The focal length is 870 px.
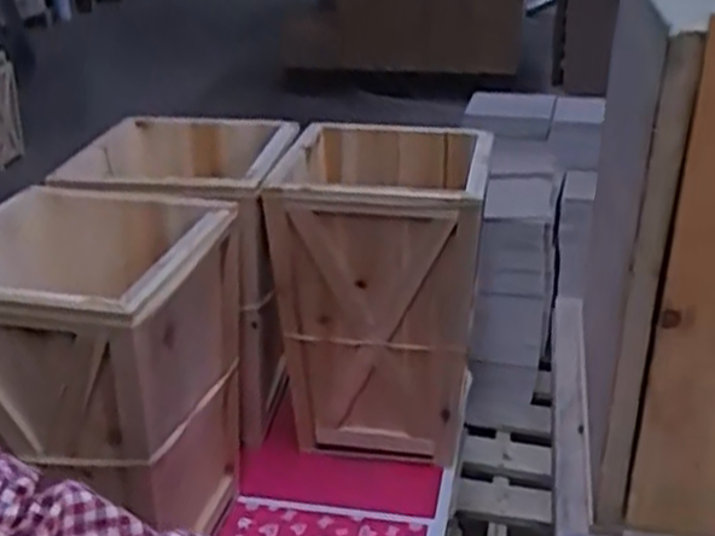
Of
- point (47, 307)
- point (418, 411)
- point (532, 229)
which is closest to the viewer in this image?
point (47, 307)

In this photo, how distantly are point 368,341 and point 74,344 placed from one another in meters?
0.394

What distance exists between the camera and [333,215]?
0.989 m

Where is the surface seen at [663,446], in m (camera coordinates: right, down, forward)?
(0.209, 0.121, 0.590)

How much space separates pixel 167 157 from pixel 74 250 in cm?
26.4

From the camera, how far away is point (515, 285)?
1.678m

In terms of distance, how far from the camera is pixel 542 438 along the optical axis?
1.700m

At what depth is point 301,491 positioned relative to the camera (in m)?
1.145

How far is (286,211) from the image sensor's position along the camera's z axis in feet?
3.166

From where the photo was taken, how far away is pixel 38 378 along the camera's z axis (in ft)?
2.642

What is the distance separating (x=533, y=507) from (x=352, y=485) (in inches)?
19.98

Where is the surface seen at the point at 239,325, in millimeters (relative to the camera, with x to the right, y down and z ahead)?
(-138, 67, 1029)

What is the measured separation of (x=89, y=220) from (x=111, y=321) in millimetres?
274

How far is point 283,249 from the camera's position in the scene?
3.327 feet

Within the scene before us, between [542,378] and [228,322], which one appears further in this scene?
[542,378]

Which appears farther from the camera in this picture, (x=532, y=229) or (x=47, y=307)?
(x=532, y=229)

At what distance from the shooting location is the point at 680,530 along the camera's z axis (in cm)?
61.6

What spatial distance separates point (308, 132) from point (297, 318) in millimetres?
252

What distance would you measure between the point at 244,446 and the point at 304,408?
0.292 ft

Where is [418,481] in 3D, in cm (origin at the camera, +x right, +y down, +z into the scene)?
(7.9, 27.6, 112.7)

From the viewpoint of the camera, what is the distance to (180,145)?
120.6cm

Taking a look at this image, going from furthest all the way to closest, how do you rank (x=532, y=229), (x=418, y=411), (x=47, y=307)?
(x=532, y=229), (x=418, y=411), (x=47, y=307)

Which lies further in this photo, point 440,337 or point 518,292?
point 518,292
